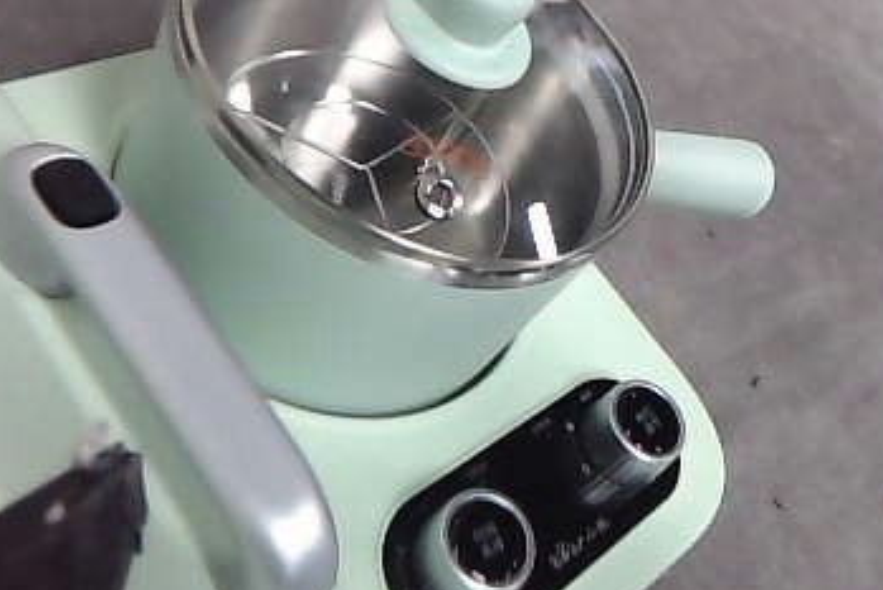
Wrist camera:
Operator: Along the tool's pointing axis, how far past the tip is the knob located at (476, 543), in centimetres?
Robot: 18 centimetres.
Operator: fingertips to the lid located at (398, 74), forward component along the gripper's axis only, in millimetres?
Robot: About 232 millimetres, forward only.
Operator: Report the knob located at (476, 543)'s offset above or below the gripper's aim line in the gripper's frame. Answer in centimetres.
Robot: The gripper should go 15 centimetres down.
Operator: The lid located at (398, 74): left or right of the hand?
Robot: From what I can see, left.
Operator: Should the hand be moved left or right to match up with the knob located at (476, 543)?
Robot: Looks like left.
